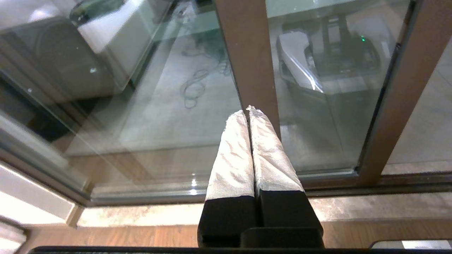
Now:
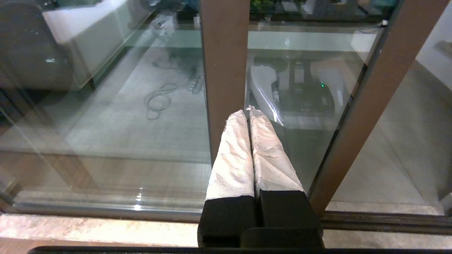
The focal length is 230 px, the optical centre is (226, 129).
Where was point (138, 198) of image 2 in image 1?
[191, 183]
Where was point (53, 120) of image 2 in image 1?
[104, 124]
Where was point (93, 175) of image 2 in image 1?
[147, 168]
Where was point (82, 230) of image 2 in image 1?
[148, 216]
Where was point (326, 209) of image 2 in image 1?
[382, 173]
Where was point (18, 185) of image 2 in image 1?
[91, 183]
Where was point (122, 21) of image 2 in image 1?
[146, 18]
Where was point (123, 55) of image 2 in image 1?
[153, 51]
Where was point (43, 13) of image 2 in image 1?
[79, 28]
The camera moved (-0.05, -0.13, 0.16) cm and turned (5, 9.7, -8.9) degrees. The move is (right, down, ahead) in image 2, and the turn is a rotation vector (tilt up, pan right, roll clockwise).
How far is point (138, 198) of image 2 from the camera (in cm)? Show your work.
Match in image 1: (191, 183)
Lens distortion: small
With the camera's turn undone = (191, 183) rotated by (-5, -9.7, 8.9) degrees = (138, 198)
Parallax in x = 138 - 138 = 0 px, too small to triangulate
Estimated depth ~ 91.6 cm
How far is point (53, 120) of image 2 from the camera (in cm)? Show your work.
Match in image 1: (104, 124)
Lens distortion: small
With the camera's turn undone = (104, 124) rotated by (-5, -9.7, 8.9) degrees = (50, 120)
Parallax in x = 50 - 53 = -3 px, too small to triangulate
Estimated depth ~ 59.5 cm
